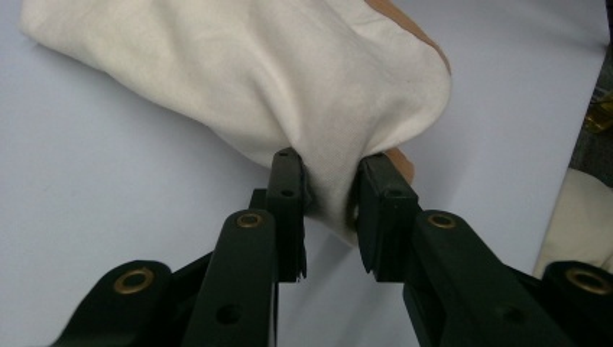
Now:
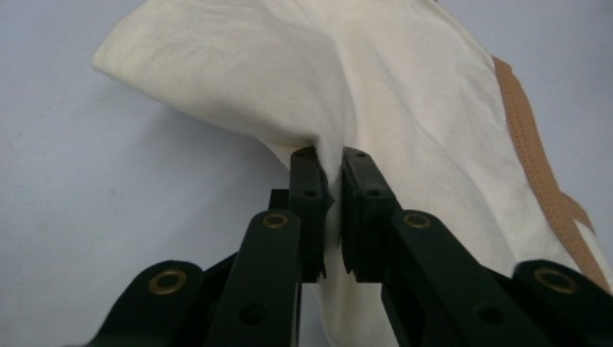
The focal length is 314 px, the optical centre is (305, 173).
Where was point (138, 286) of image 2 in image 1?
on the gripper
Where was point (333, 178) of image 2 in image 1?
moved
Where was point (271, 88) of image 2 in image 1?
out of view
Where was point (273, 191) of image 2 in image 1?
on the gripper
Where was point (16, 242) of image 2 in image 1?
out of view
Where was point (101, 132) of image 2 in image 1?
out of view
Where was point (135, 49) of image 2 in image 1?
out of view
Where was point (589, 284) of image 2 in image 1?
on the gripper
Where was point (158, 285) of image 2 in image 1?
on the gripper
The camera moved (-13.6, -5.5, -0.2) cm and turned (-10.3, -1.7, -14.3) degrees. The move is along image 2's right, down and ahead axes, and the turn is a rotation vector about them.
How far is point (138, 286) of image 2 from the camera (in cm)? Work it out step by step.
Match in image 1: it moves with the camera, so can't triangulate
Estimated depth ≈ 5.8 cm
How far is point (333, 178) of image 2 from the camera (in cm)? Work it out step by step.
Match in image 1: it moved, so can't triangulate
Estimated depth ≈ 10.4 cm
